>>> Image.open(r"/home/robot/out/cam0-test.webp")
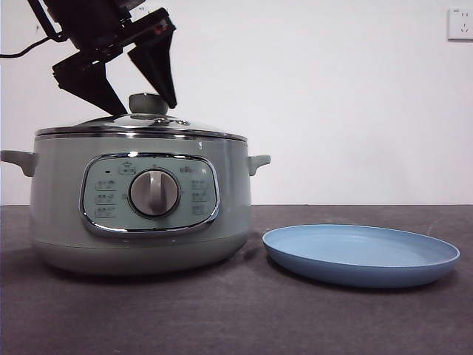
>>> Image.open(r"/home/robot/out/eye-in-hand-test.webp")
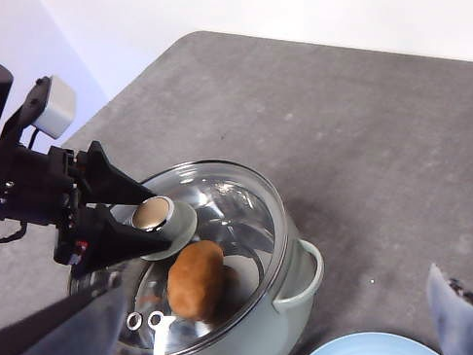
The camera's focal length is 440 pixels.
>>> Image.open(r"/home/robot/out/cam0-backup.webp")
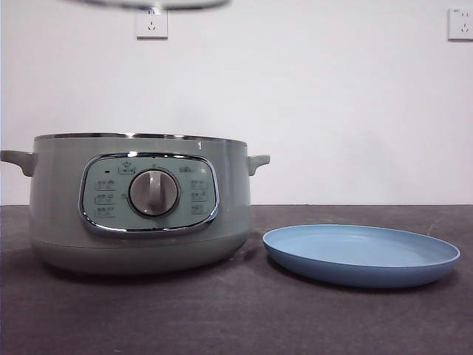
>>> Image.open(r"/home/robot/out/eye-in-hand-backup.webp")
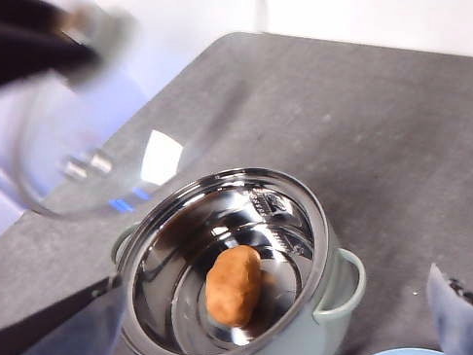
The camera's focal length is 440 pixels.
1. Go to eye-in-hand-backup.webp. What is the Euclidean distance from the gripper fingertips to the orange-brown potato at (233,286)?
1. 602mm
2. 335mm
2. 335mm
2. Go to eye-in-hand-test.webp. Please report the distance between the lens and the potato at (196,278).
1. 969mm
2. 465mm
2. 465mm
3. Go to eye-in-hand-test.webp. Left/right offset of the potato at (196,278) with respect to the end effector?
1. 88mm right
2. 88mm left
2. 88mm left
